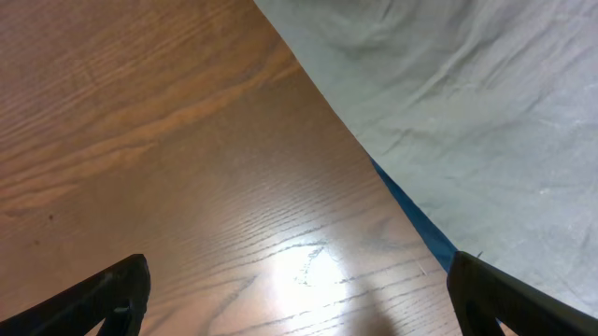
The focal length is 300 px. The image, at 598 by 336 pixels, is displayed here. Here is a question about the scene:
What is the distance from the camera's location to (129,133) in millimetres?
330

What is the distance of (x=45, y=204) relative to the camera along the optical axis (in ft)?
1.153

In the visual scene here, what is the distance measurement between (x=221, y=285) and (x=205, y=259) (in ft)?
0.117

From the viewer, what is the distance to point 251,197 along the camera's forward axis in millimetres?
332

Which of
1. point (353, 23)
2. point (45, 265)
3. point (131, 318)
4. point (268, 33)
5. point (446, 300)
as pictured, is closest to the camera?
point (131, 318)

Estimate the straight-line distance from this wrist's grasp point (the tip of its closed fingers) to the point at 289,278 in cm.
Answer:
26.6

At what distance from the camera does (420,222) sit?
32.2 cm

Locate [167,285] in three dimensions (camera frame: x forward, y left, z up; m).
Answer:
(0.357, 0.152, -0.140)

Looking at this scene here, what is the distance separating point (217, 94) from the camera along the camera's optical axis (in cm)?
31.6

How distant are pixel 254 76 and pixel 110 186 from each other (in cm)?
20.6

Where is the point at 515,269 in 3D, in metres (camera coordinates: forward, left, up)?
(0.320, -0.233, -0.109)

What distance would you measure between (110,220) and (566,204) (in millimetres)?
492

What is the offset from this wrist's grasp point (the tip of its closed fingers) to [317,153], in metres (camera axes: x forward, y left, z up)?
(0.224, -0.022, 0.049)

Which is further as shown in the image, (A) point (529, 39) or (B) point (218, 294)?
(B) point (218, 294)

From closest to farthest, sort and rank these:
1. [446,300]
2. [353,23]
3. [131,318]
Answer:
[131,318]
[353,23]
[446,300]

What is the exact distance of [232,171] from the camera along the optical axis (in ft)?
1.079

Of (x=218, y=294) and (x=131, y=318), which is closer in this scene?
(x=131, y=318)

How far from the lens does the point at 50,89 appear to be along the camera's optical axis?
327mm

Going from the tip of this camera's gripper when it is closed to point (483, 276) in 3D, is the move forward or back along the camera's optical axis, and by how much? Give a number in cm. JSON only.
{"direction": "back", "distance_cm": 1.9}

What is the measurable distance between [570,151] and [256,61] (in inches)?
12.75

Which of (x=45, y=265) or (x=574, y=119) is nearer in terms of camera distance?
(x=574, y=119)

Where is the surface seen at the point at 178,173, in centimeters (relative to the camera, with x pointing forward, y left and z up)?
(33.4, 12.9, -0.7)

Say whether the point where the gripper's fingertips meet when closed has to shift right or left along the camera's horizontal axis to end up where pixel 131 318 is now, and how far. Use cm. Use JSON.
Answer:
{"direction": "left", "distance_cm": 4.9}

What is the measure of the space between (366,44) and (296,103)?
8.8 centimetres

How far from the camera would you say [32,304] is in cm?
37.5

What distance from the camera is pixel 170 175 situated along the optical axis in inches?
13.19

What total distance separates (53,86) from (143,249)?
8.08 inches
